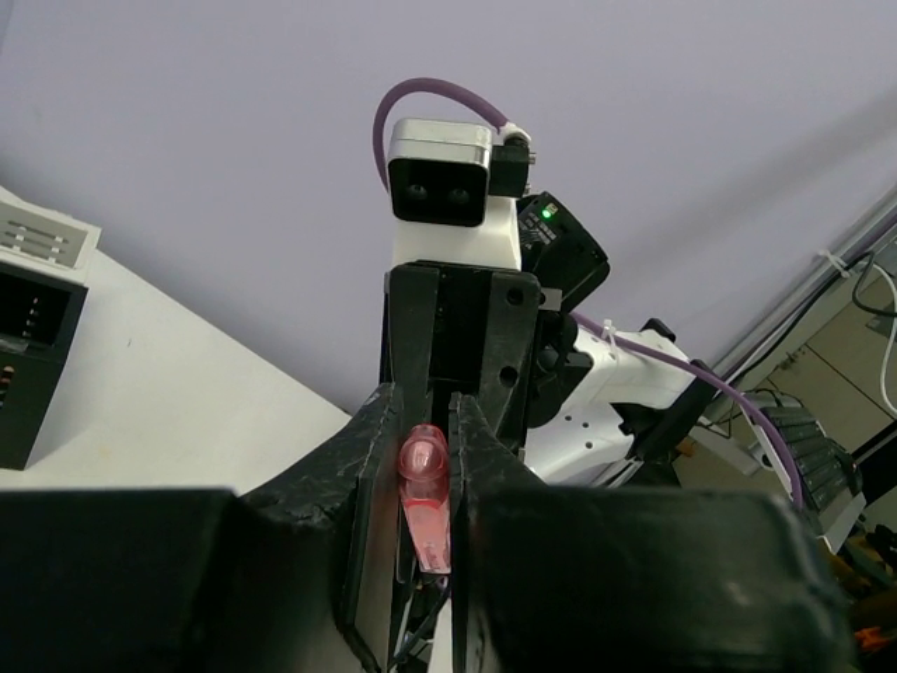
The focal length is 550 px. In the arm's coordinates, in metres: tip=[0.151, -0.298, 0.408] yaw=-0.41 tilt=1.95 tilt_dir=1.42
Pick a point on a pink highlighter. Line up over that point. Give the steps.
Pink highlighter: at (425, 449)
Where the gripper would land: below the picture
Gap right in the picture ≈ -0.001 m
Gap up in the picture ≈ -0.023 m, after correcting for the viewing angle (in raw pixels, the point is above the landing spot)
Picture right, in the arm's axes = (cos(yaw), sin(yaw)) = (cos(-0.41), sin(-0.41)) = (0.917, -0.399)
Picture up, in the arm's axes = (-sin(yaw), cos(yaw)) = (0.399, 0.917)
Move = gap right * picture right + gap up * picture up = -0.001 * (0.917, -0.399) + (-0.023) * (0.399, 0.917) = (-0.010, -0.021) m
Target = tip + move = (0.151, -0.298) + (-0.010, -0.021) = (0.141, -0.319) m
Length of the move = sqrt((-0.010)^2 + (-0.021)^2) = 0.023 m
Already lined up (within 0.02 m)? 0.023 >= 0.02, so no
